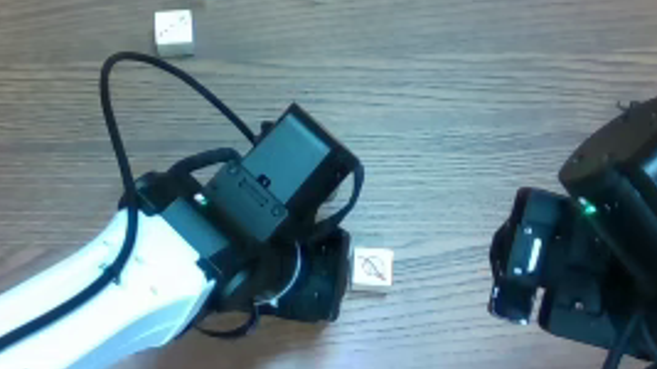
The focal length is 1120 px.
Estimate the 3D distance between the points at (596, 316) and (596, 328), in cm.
0.6
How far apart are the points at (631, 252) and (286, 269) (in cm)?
31.2
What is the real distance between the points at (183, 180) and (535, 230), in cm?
19.2
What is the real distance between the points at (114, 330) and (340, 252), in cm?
26.8
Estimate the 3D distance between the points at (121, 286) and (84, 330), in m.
0.036
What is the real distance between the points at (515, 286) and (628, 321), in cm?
6.0
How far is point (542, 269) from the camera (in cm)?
55.4
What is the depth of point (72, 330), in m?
0.507
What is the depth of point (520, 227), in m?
0.553
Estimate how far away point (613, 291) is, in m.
0.528
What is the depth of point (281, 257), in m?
0.719
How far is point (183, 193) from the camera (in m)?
0.618
